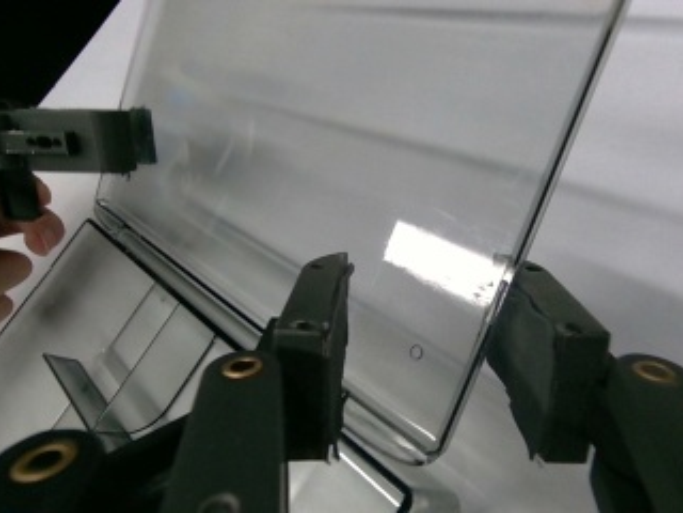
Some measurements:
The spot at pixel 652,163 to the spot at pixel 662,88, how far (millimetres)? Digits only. 30
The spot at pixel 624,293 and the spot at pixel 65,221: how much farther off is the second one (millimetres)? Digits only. 199
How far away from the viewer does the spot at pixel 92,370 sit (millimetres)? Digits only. 229
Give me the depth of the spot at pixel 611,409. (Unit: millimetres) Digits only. 59
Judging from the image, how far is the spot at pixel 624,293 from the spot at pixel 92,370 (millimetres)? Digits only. 227
